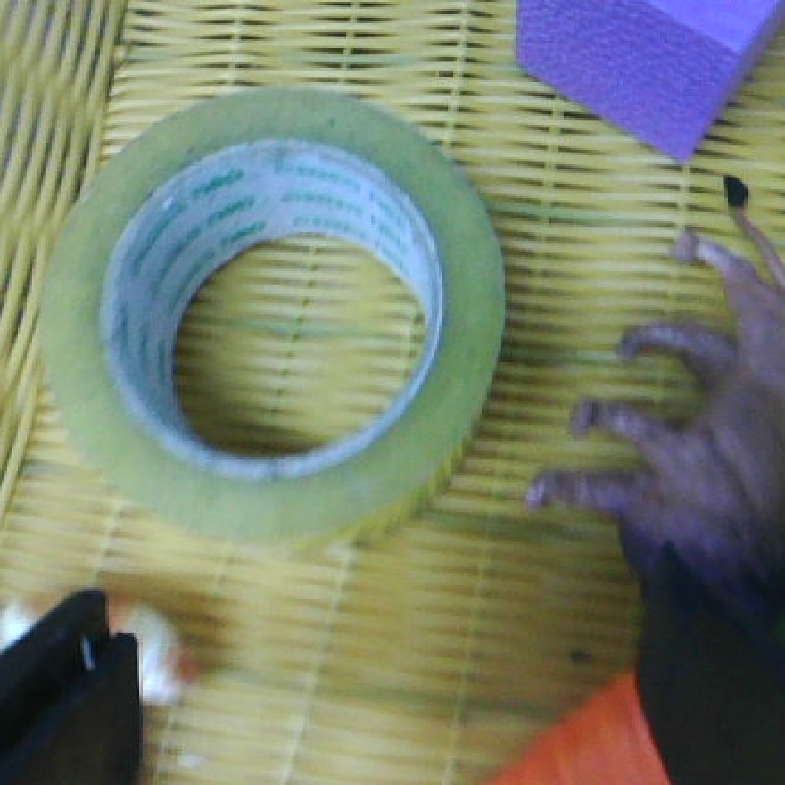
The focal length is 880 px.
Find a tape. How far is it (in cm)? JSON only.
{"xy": [477, 341], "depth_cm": 20.3}
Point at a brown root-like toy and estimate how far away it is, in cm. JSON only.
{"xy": [728, 429], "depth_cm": 21.4}
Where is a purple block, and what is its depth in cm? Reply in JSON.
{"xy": [650, 54], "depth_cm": 22.3}
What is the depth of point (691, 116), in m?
0.235
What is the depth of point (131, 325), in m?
0.221
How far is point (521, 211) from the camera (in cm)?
26.5
